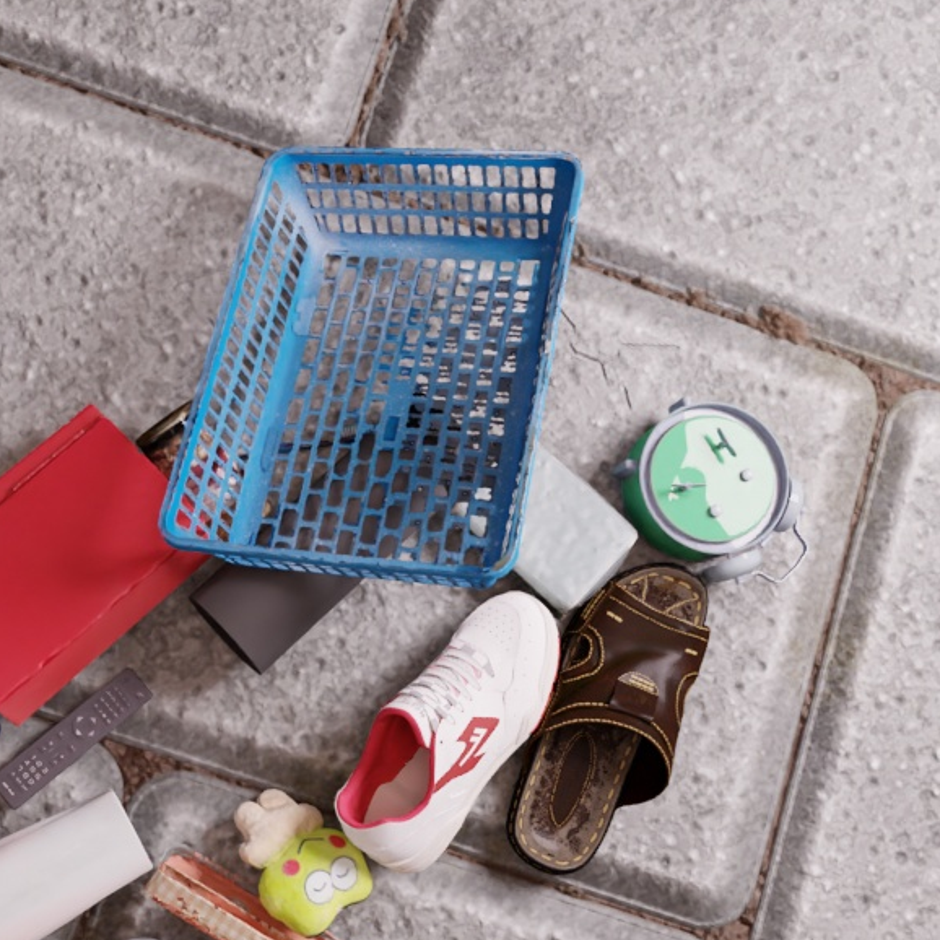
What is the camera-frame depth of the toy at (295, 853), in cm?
113.0
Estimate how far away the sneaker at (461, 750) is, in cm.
112.3
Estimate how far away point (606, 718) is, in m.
1.12
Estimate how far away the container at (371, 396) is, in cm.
111.6
